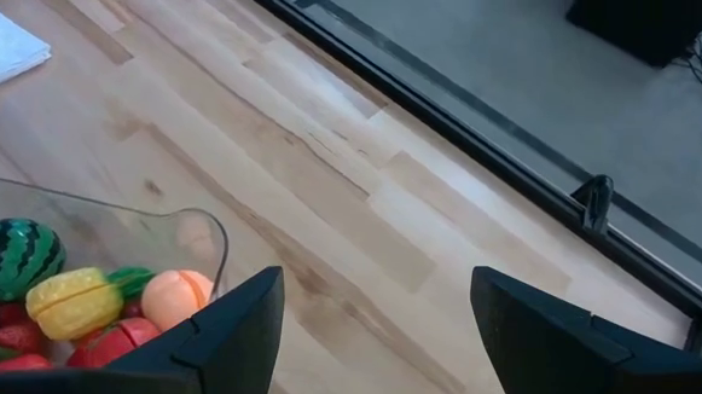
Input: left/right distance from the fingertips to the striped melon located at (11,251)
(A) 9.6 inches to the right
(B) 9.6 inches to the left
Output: (B) 9.6 inches to the left
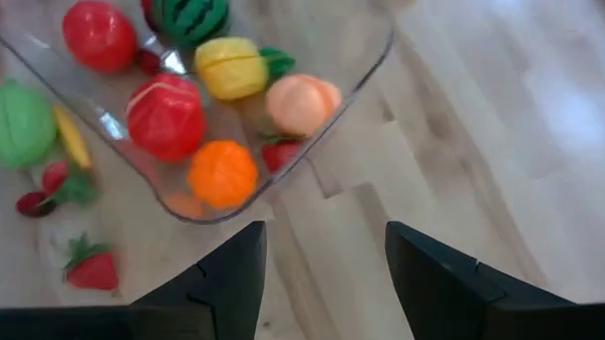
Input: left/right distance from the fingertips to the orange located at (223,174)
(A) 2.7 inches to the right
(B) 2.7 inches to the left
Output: (B) 2.7 inches to the left
